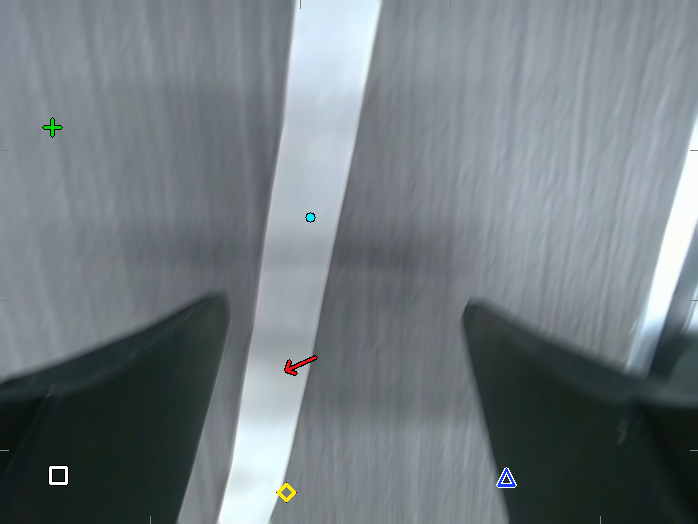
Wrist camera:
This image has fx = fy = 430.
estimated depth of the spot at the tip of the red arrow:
7.1in
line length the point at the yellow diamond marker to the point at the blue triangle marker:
5.1in
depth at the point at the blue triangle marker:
4.4in
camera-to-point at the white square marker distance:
2.6in
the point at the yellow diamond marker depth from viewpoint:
8.0in
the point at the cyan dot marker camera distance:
6.3in
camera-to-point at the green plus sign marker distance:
6.0in
